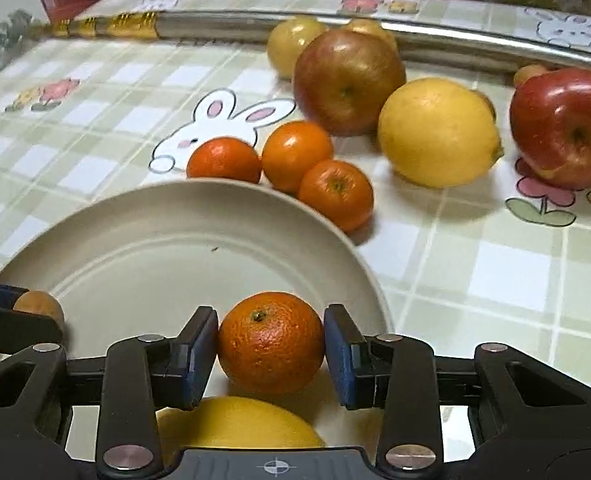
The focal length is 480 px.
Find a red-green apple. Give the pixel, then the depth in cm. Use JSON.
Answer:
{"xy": [349, 81], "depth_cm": 25.8}

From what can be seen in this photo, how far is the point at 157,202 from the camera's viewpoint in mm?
244

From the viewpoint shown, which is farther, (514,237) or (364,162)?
(364,162)

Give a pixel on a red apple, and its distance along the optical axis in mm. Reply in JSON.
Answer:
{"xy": [573, 130], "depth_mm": 204}

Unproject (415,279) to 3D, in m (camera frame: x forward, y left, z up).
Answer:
(0.216, -0.055, -0.019)

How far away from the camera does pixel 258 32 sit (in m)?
0.382

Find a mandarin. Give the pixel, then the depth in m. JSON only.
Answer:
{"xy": [271, 344], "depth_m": 0.132}

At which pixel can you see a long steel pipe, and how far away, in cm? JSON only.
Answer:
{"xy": [486, 45], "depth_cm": 30.0}

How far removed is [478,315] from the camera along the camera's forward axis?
198mm

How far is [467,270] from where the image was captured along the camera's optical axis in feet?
0.704

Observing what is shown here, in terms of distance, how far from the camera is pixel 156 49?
430 mm

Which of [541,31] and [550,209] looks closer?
[550,209]

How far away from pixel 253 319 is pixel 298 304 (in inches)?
0.58

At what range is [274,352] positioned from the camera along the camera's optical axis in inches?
5.18

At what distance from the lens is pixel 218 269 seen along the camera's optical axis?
0.226 metres

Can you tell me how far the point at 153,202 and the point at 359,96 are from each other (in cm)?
12.9

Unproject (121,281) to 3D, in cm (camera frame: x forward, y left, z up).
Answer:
(23.2, 8.8, -2.2)

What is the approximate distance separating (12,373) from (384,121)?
0.673 feet

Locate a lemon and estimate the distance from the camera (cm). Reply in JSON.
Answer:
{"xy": [439, 133], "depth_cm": 21.9}

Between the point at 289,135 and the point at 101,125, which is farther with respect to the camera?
the point at 101,125

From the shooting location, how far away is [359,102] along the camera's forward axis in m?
0.263

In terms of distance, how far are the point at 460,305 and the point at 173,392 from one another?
0.477 ft
